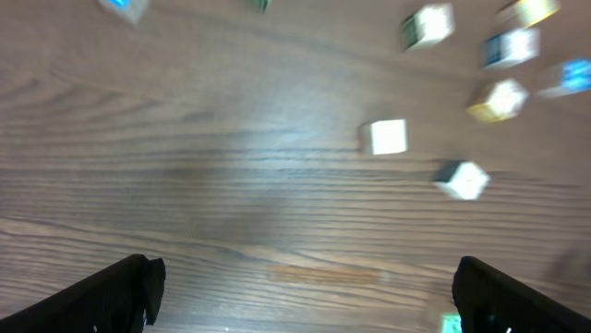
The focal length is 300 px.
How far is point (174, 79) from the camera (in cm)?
27.8
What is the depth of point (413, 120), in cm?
32.8
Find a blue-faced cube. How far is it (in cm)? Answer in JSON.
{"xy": [567, 78], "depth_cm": 33.1}
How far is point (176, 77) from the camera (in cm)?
27.8
